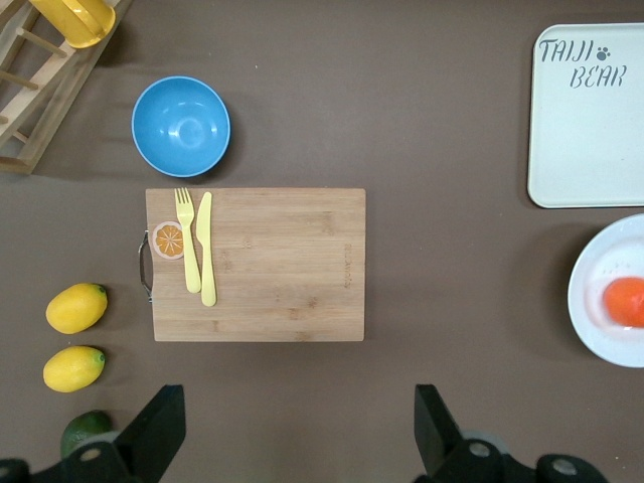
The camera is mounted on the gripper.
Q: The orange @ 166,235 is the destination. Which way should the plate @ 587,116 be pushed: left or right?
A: left
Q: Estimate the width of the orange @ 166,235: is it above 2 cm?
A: yep
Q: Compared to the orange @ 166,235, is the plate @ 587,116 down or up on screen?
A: up
